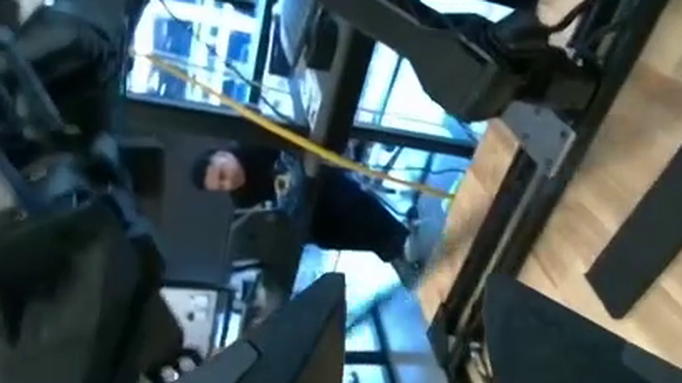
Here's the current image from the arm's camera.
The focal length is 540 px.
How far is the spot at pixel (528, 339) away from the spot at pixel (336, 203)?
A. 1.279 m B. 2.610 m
B. 2.610 m
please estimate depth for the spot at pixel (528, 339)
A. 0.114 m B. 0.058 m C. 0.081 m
C. 0.081 m
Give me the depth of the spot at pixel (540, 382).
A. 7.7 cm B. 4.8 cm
A. 7.7 cm
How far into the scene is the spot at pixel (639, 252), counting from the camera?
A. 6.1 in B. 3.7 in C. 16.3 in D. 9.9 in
C. 16.3 in
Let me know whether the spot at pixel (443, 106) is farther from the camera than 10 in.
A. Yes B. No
A. Yes
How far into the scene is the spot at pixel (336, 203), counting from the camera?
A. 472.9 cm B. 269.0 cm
B. 269.0 cm
